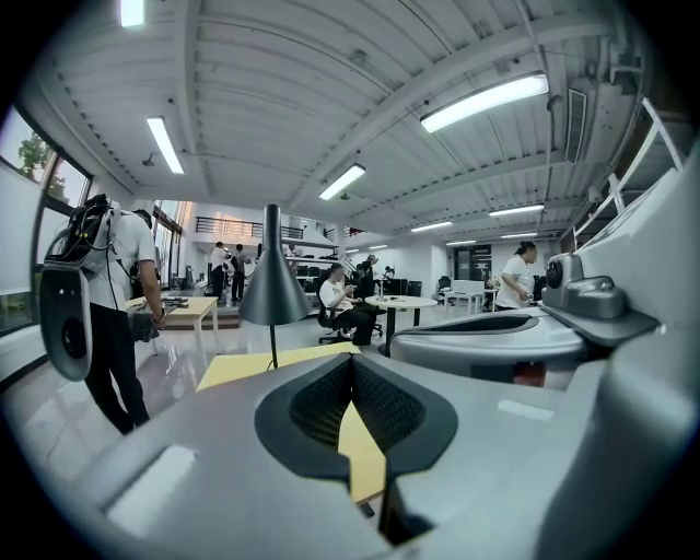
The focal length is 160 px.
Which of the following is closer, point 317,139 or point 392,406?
point 392,406

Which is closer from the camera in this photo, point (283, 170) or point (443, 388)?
point (443, 388)

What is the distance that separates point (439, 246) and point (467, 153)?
16.270 ft

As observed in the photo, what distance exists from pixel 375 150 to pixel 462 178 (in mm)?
3054

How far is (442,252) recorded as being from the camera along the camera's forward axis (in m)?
7.953

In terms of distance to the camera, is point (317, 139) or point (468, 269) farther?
point (468, 269)

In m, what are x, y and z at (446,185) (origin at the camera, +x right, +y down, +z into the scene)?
(3.077, -3.033, 4.937)

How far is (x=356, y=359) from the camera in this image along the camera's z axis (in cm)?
9.5

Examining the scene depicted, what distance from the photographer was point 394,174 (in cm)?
489.3

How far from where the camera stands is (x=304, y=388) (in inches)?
2.51

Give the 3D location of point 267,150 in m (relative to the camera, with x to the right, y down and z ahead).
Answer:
(-2.453, -3.350, 3.580)

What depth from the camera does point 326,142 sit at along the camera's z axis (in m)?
3.570

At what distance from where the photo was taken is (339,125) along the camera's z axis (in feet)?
9.925

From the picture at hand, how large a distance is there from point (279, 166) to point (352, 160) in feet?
7.488

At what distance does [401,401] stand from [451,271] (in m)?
9.184

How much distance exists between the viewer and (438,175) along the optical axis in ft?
15.528

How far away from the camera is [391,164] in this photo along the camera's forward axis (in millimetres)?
4431
